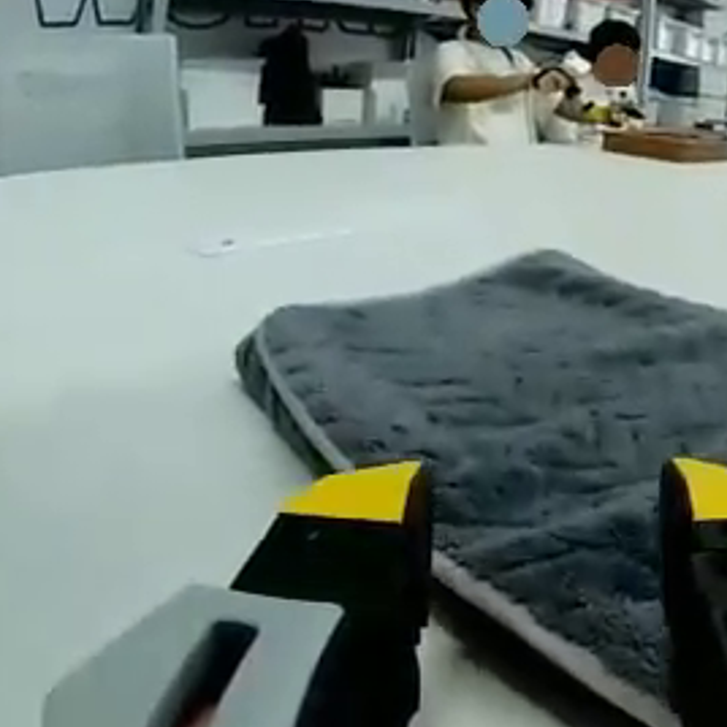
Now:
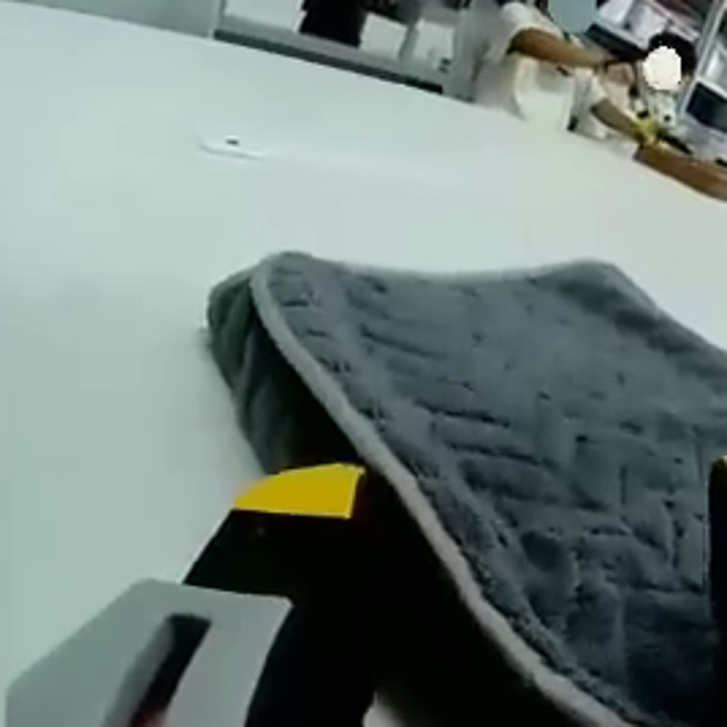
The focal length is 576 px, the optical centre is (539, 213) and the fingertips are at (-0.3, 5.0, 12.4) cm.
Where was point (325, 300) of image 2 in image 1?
[306, 339]
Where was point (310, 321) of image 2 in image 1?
[291, 362]
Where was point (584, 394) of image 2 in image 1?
[548, 355]
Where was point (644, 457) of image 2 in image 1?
[600, 390]
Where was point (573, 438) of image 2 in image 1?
[537, 388]
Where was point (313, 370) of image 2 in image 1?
[291, 400]
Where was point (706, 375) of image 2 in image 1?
[640, 314]
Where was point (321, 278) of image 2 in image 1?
[306, 320]
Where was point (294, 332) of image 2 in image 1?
[280, 373]
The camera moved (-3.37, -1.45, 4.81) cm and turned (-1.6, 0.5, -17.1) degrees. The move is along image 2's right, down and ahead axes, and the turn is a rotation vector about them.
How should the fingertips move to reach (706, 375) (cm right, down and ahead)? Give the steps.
Same point in image 1: (640, 314)
Lens distortion: too large to triangulate
Depth: about 25.3 cm
Right of the camera: about 7.8 cm
Down from the camera: about 7.6 cm
From the fingertips = (right, down, depth) - fingertips = (7.8, 7.6, 25.3) - (-0.3, 5.0, 12.4) = (8.1, 2.6, 12.9) cm
Between the fingers? no
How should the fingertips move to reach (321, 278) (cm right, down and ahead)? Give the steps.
Same point in image 1: (306, 320)
Lens distortion: large, but it mostly cancels out here
Without the rotation = (306, 320) rotated by (1.6, -0.5, 17.1) degrees = (282, 230)
Shift in y = 230 - 278 = -48 px
Pixels from centre = 230 - 213 = 17 px
Depth = (focal length * move down - pixels from centre * move ahead) / shift = (576 * (-1.45) - 17 * 4.81) / (-48) = (-835.2 - 81.77) / (-48) = -916.97 / (-48) = 19.1 cm
Right of the camera: about -7.7 cm
Down from the camera: about 2.3 cm
From the fingertips = (right, down, depth) - fingertips = (-7.7, 2.3, 19.1) - (-0.3, 5.0, 12.4) = (-7.4, -2.7, 6.7) cm
Between the fingers? no
